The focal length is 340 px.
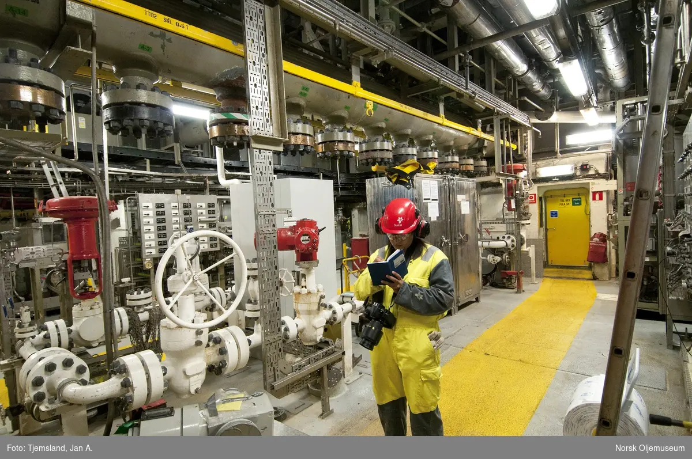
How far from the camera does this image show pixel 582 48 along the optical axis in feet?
14.1

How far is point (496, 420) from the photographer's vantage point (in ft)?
8.16

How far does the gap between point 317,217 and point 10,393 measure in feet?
9.01

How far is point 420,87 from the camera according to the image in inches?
156

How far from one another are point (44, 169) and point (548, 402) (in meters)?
5.17

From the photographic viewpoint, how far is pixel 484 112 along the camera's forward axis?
5.49 metres

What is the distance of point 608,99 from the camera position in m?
6.62

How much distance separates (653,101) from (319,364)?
7.25 ft

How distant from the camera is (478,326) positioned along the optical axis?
4559 mm

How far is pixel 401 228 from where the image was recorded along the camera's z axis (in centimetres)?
194

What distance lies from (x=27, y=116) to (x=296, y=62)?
1.69m

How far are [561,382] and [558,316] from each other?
2.11m

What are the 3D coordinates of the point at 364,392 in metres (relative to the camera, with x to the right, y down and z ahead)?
(0.16, 1.40, 2.96)

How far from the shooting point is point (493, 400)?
2750 mm

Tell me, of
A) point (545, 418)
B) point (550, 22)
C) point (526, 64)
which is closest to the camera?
point (545, 418)

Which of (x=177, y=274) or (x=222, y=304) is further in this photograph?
(x=222, y=304)

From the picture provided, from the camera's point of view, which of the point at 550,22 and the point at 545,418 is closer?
the point at 545,418

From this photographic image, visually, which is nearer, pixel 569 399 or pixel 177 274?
pixel 177 274

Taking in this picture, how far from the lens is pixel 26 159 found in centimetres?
215

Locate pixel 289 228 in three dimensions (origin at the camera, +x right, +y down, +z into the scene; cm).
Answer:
(-40, 0, 247)

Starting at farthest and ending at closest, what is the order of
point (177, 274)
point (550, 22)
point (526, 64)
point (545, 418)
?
point (526, 64) → point (550, 22) → point (545, 418) → point (177, 274)

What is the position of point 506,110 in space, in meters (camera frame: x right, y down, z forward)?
(2.48, -1.83, 5.32)

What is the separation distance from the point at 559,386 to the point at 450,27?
158 inches
